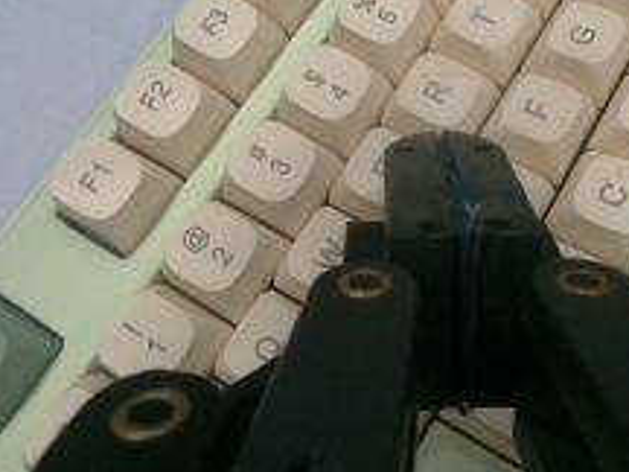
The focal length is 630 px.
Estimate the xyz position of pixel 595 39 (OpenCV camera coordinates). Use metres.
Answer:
(0.053, -0.038, 0.114)

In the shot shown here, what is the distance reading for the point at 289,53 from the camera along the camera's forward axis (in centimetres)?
13.4

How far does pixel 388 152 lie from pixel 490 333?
0.036m

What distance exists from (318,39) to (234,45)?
0.058ft

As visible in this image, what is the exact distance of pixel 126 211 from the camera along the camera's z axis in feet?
0.404

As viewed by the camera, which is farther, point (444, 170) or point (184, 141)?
point (184, 141)

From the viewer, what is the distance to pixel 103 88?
0.185 m

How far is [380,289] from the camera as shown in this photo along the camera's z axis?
0.247 feet

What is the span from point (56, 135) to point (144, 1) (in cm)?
4.7

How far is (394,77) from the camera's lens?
12.4 cm

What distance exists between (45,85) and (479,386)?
0.158m

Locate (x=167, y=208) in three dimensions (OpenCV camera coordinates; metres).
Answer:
(-0.028, -0.005, 0.128)

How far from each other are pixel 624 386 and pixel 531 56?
0.262ft

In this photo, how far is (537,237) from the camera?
78 millimetres

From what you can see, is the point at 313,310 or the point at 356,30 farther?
the point at 356,30

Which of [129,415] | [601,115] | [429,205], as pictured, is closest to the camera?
[129,415]

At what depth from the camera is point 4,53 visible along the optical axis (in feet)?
0.659

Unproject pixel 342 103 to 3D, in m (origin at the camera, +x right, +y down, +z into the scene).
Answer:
(0.006, -0.025, 0.120)

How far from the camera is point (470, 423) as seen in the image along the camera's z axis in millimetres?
94

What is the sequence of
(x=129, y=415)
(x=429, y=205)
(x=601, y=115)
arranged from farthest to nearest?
(x=601, y=115), (x=429, y=205), (x=129, y=415)

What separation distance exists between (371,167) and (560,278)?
0.162ft

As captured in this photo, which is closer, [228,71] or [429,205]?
[429,205]

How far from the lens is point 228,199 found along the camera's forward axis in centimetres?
12.3
